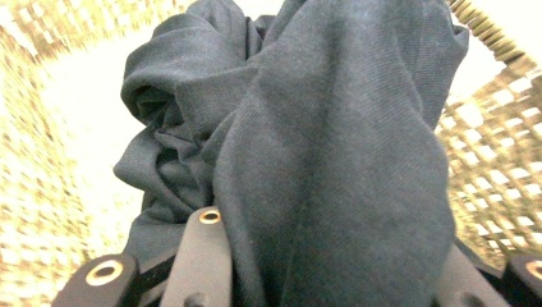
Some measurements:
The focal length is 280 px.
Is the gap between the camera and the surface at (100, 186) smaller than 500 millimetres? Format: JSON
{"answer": true}
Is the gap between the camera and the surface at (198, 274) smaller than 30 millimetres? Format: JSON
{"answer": false}
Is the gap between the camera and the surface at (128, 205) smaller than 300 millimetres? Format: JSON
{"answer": true}
